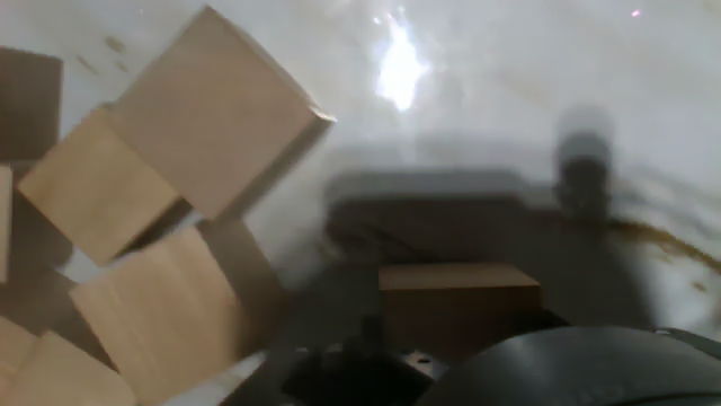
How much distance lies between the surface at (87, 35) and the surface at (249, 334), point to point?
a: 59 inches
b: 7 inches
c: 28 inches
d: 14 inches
b
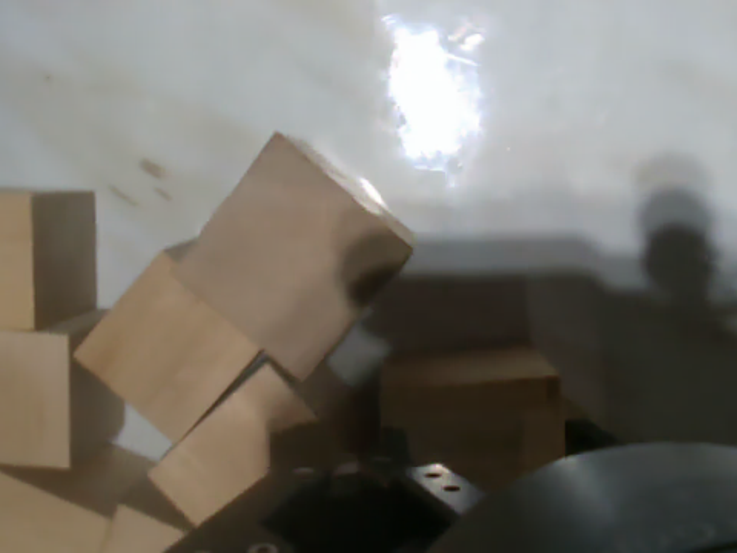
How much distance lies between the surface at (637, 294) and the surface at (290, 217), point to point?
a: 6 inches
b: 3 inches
a
